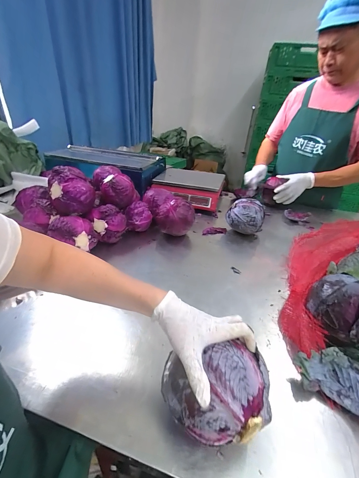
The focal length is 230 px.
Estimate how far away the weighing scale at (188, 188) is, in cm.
99.6
